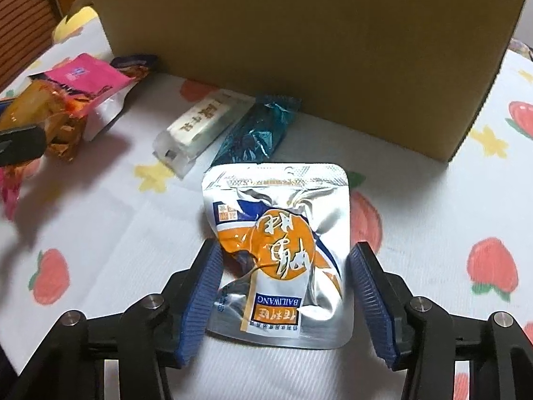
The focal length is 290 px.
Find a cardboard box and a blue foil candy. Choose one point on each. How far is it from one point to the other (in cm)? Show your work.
Cardboard box: at (379, 18), depth ≈ 11.5 cm
Blue foil candy: at (252, 141), depth ≈ 15.4 cm
Gap across the image ≈ 8.0 cm
Depth gap = 15.4 - 11.5 = 3.9 cm
Straight-line distance = √(gap across the image² + depth gap²) = √(8.0² + 3.9²) = 8.9 cm
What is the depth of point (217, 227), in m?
0.122
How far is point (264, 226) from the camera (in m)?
0.121
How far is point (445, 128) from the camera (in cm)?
14.3
